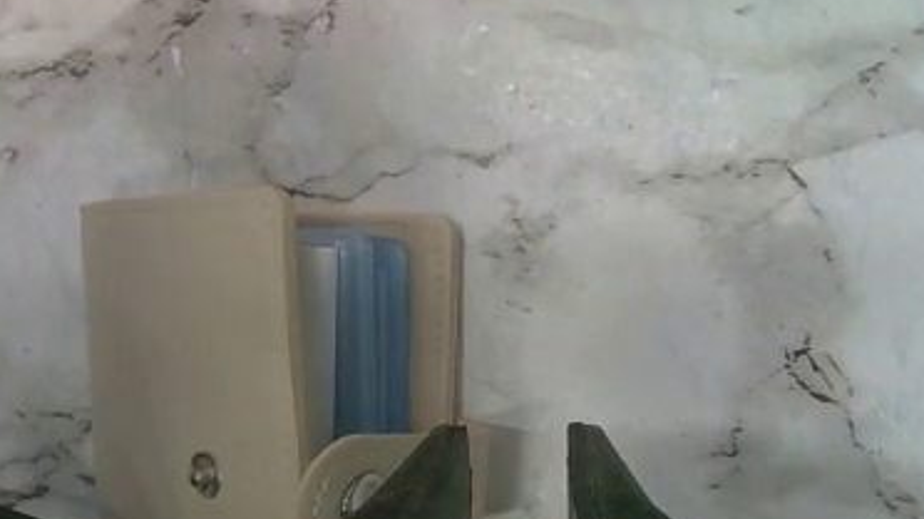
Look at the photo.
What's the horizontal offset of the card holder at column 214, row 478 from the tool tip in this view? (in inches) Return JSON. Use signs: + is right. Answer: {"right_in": -2.2}
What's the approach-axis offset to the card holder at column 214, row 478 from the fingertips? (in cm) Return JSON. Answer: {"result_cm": 1.4}
